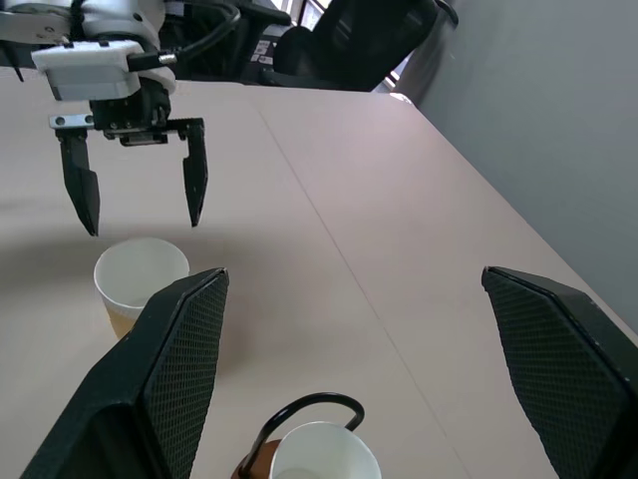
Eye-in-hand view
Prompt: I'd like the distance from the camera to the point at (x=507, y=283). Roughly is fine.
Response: Roughly 9 cm

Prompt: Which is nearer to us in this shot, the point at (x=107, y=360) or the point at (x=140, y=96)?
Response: The point at (x=107, y=360)

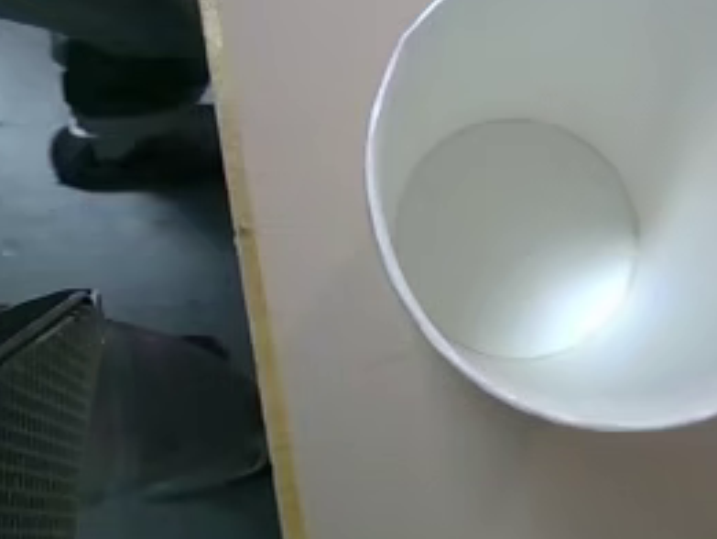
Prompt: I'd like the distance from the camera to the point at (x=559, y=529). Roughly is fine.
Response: Roughly 24 cm

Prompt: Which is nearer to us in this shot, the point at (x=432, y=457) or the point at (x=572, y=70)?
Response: The point at (x=572, y=70)

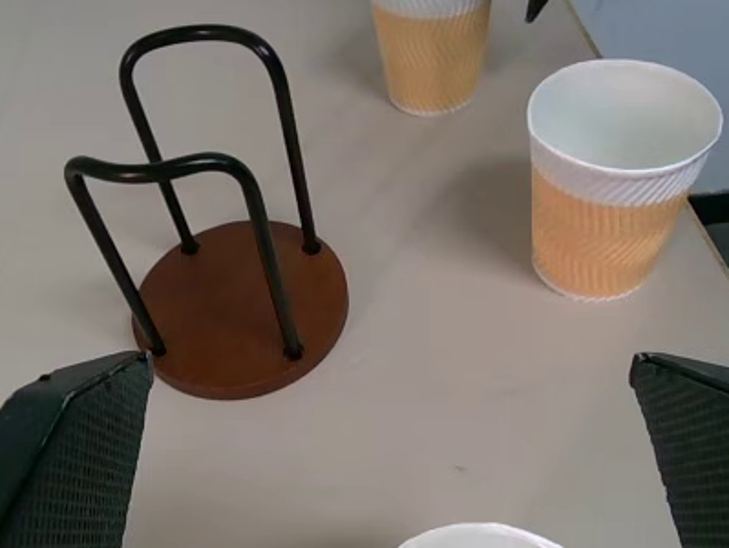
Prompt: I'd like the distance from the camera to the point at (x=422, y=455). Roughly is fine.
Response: Roughly 29 cm

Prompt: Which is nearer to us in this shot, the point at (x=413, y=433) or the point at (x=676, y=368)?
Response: The point at (x=676, y=368)

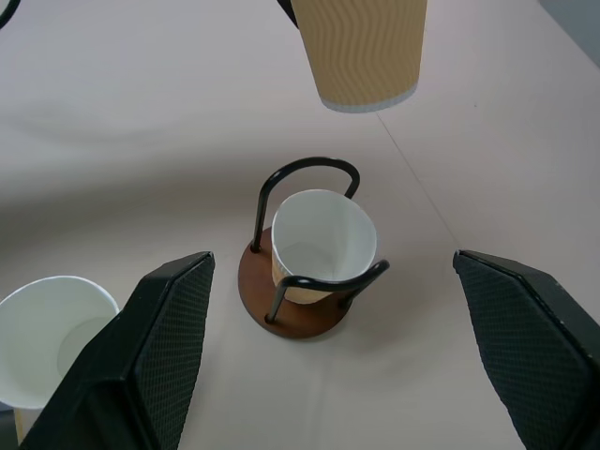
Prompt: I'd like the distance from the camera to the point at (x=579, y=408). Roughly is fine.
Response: Roughly 6 cm

